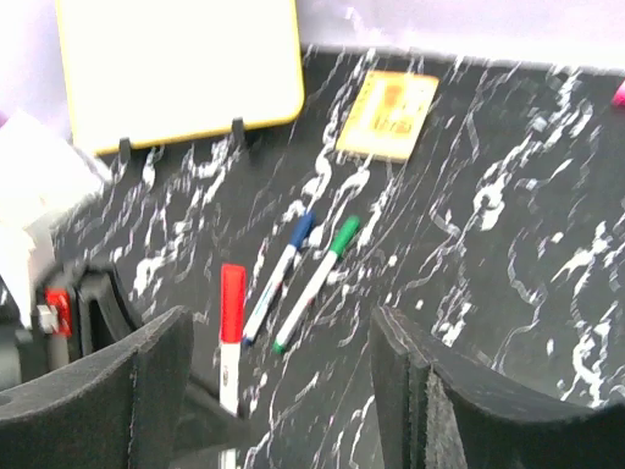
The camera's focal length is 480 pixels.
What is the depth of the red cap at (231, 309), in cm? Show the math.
True span ≈ 4.0 cm
Endpoints: (231, 342), (233, 265)
Apparent span = √((233 − 231)² + (342 − 265)²) = 77 px
Distance from the camera = focal length × true span / apparent span = 480 × 4.0 / 77 = 24.9 cm
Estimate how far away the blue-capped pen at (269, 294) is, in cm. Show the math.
True span ≈ 14.2 cm
Endpoints: (244, 344), (311, 211)
Apparent span = √((311 − 244)² + (344 − 211)²) = 149 px
Distance from the camera = focal length × true span / apparent span = 480 × 14.2 / 149 = 45.7 cm
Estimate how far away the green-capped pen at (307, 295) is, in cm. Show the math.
True span ≈ 14.3 cm
Endpoints: (274, 350), (356, 217)
Apparent span = √((356 − 274)² + (350 − 217)²) = 156 px
Distance from the camera = focal length × true span / apparent span = 480 × 14.3 / 156 = 44.0 cm
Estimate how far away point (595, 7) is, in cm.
43.7
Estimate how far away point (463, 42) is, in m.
0.522
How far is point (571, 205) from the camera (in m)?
0.403
